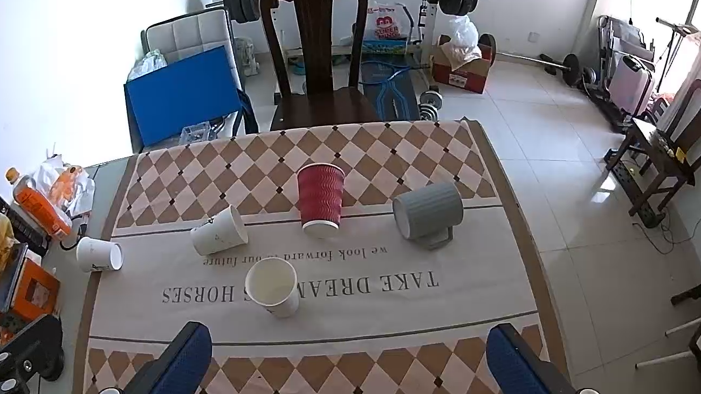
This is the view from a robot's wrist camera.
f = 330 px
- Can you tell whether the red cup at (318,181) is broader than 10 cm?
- No
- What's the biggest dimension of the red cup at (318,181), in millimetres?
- It's about 131 mm long.
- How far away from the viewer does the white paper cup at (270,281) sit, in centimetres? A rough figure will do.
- I'd estimate 49 cm.
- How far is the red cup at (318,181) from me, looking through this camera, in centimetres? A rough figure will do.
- It's 57 cm away.
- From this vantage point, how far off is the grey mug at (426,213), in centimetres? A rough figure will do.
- Somewhere near 54 cm.
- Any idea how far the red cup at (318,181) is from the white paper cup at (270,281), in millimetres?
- Approximately 194 mm.
